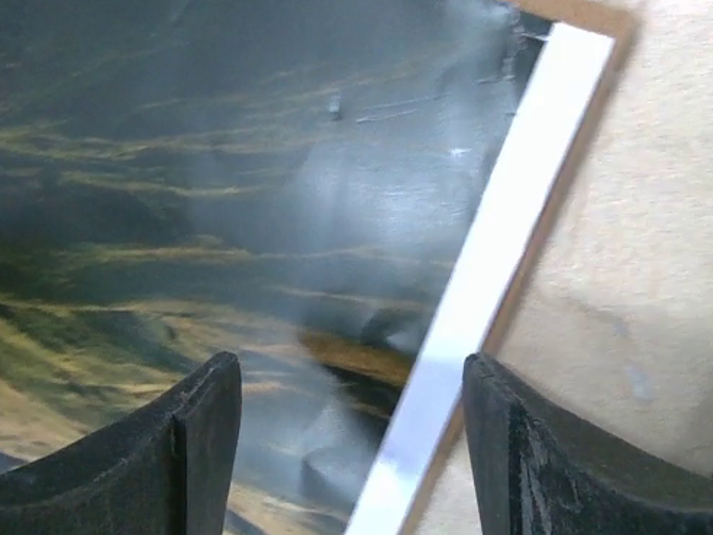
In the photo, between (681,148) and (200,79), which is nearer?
(681,148)

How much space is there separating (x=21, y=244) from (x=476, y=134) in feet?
0.473

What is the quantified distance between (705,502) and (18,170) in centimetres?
20.1

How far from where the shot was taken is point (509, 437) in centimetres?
10.2

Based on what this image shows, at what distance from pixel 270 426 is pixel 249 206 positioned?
6.1cm

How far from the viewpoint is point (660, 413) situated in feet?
0.469

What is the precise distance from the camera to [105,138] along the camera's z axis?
7.28 inches

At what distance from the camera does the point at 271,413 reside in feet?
0.573

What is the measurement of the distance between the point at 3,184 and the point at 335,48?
0.116 meters

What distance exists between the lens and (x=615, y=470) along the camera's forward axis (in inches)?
3.07

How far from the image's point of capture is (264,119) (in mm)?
169

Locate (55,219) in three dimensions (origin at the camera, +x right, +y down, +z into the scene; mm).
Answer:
(-92, -15, 193)

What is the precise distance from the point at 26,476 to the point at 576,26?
5.41 inches

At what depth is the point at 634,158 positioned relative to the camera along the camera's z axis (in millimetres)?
141

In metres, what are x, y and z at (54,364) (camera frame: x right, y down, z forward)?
(-0.096, 0.031, 0.198)

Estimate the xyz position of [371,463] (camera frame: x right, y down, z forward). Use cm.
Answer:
(0.4, 5.2, 16.6)

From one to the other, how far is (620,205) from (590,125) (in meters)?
0.019

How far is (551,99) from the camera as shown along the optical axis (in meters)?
0.146

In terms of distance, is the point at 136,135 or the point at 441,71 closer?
the point at 441,71

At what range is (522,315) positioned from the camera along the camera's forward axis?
0.152 m

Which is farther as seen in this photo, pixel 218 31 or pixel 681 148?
pixel 218 31
